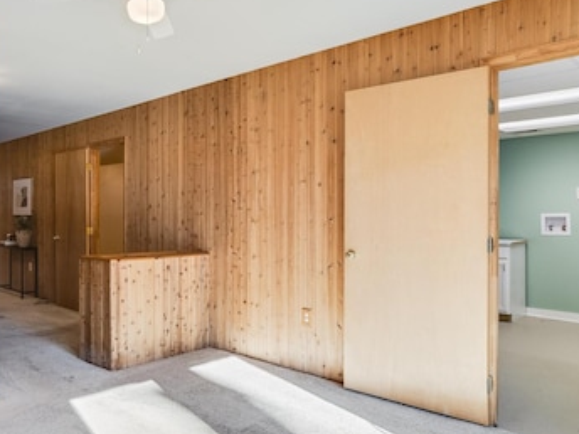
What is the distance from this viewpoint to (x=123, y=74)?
13.2ft

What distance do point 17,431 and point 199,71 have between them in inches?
116

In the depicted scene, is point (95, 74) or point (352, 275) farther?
point (95, 74)

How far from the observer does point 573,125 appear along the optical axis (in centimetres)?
570

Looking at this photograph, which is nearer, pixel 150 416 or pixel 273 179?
pixel 150 416

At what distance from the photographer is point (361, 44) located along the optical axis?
11.4 ft

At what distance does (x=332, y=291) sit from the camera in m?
3.61

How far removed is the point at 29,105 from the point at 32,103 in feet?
0.31

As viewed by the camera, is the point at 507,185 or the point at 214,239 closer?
the point at 214,239

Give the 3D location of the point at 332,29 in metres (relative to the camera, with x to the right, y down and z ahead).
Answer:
(0.26, -1.21, 3.24)

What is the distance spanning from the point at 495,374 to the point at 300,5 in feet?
7.95

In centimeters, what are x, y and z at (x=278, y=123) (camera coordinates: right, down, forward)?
(-11, -74, 390)

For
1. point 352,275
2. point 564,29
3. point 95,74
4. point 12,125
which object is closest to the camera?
point 564,29

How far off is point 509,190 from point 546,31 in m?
3.99

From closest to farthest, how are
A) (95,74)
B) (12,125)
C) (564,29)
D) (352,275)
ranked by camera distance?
(564,29)
(352,275)
(95,74)
(12,125)

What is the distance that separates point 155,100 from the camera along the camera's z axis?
4.87 metres

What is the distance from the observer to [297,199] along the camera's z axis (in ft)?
12.5

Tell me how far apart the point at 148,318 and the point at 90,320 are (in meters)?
0.49

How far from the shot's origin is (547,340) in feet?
16.5

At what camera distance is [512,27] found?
2907 millimetres

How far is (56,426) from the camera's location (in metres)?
2.55

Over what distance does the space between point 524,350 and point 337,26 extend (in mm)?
3326

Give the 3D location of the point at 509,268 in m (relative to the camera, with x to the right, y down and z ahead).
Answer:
(2.42, 0.58, 5.84)
